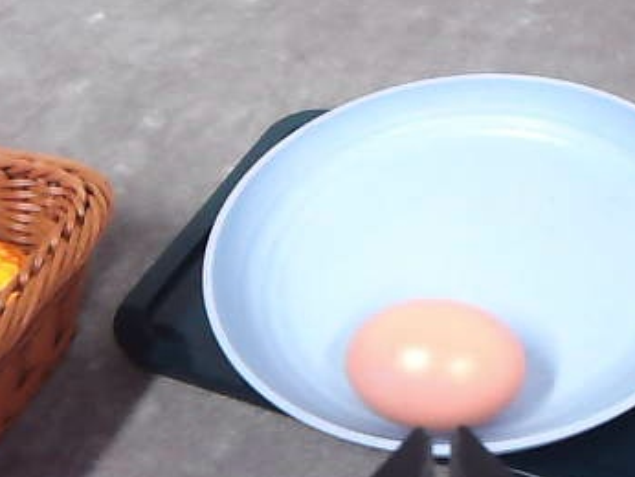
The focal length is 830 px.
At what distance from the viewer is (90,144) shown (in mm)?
458

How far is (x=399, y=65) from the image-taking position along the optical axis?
1.495 feet

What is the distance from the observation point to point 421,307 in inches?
10.45

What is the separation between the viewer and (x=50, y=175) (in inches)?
13.21

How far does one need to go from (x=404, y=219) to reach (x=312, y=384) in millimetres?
92

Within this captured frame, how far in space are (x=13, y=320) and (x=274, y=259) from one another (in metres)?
0.099

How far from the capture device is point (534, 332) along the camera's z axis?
0.298 m

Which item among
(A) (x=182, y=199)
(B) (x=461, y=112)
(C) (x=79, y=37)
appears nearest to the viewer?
(B) (x=461, y=112)

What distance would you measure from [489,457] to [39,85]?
1.499ft

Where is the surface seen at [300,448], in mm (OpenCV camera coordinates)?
(-6, 74, 294)

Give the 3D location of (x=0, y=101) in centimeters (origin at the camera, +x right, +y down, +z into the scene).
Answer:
(-17.7, -7.7, 50.7)

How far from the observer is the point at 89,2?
58.0 cm

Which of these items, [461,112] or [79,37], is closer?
[461,112]

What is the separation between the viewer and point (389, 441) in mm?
249

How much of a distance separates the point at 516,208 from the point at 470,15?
17.9cm

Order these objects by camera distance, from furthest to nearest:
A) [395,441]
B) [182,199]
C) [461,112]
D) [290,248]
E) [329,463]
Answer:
[182,199]
[461,112]
[290,248]
[329,463]
[395,441]

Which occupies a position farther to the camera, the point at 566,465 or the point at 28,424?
the point at 28,424

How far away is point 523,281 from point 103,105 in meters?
0.273

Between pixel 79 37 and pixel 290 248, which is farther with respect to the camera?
pixel 79 37

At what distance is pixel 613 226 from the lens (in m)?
0.320

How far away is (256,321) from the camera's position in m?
0.315

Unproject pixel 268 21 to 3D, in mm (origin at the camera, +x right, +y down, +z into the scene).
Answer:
(-29, -132, 519)

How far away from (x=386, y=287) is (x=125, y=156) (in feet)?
0.584
